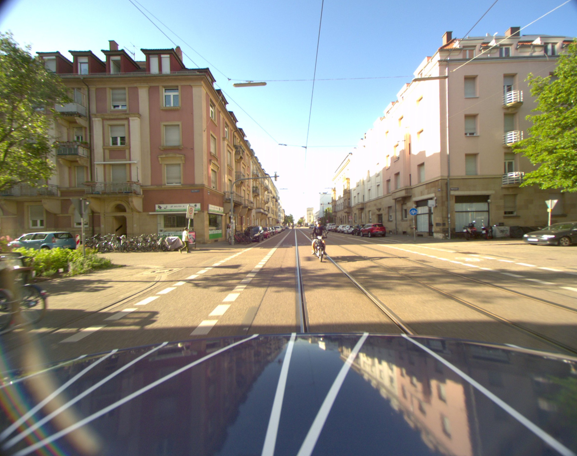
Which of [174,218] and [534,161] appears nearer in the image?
[534,161]

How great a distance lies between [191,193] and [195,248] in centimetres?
514

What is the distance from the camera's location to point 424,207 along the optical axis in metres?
20.4

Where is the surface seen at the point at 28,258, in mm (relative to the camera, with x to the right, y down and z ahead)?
(-9738, 1145, 8306)

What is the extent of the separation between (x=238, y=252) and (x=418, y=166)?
18921 millimetres

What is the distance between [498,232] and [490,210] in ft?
6.28

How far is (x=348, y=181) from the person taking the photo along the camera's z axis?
46.8 metres

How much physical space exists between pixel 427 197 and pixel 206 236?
20.3 metres

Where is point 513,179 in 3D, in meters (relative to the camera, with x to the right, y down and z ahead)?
(18.16, -3.91, 16.66)

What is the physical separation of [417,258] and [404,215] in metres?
16.9

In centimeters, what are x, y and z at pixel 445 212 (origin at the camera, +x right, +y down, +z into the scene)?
(1322, -128, 1752)

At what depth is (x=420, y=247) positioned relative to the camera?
12965 mm

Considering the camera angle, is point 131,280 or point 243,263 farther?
point 243,263

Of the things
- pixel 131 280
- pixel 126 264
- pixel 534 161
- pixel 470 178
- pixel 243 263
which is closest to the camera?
pixel 131 280

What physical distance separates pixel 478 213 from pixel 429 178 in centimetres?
486

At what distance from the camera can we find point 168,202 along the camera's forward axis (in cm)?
1833

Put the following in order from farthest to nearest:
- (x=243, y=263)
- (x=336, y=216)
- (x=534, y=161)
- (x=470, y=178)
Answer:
(x=336, y=216)
(x=470, y=178)
(x=534, y=161)
(x=243, y=263)

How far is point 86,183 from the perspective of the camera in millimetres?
17243

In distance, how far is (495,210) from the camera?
681 inches

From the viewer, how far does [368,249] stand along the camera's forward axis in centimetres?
1300

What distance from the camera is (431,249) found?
12338mm

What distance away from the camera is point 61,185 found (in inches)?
732

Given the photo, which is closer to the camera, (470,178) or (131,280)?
(131,280)
